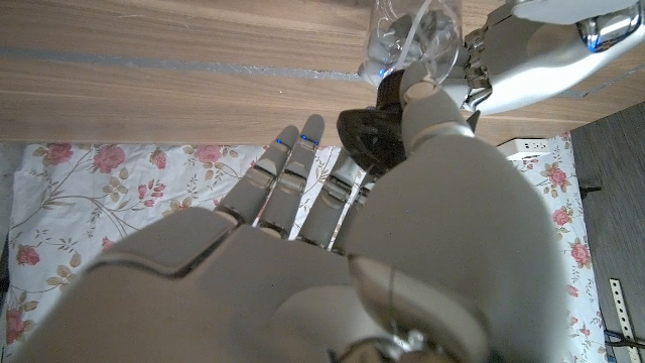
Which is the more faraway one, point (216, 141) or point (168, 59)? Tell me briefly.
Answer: That would be point (216, 141).
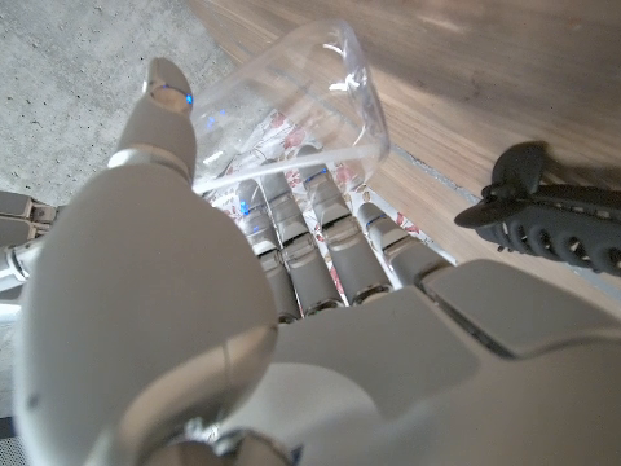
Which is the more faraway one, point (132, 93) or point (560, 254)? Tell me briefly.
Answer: That would be point (132, 93).
